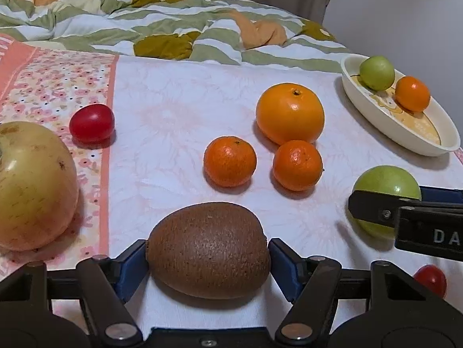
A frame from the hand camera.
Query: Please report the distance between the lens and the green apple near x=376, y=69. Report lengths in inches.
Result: Maybe 13.5 in.
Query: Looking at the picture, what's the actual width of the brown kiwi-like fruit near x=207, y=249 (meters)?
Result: It measures about 0.058 m.
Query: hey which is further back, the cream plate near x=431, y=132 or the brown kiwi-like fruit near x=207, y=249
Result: The cream plate, by depth.
